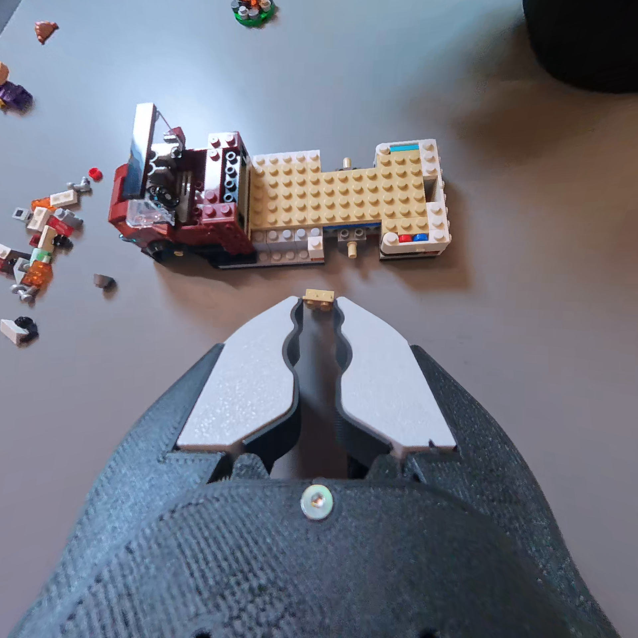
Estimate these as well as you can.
Is the surface at (209, 206) out past 9 centimetres from the camera? Answer: Yep
Guess how far the grey table @ (517, 345) is from the lens. I need it in centimetres. Don't use digits. Answer: Fourteen centimetres
Which is the more distant of the surface at (36, 68) and the surface at (423, 175)? Answer: The surface at (36, 68)
Tell me how far into the scene the surface at (587, 461) sits, measured from the camera. I need it in centimetres. Don't use digits. Answer: Thirteen centimetres
So how far is the surface at (5, 7) from the grey table @ (517, 345) in centimetres? Don't use digits. Answer: Forty-nine centimetres
camera to the surface at (477, 33) longer than camera to the surface at (5, 7)? Answer: Nope
How far is it from the surface at (36, 68) over to the surface at (209, 206) in centimetres? Don't use digits. Answer: Twenty-five centimetres
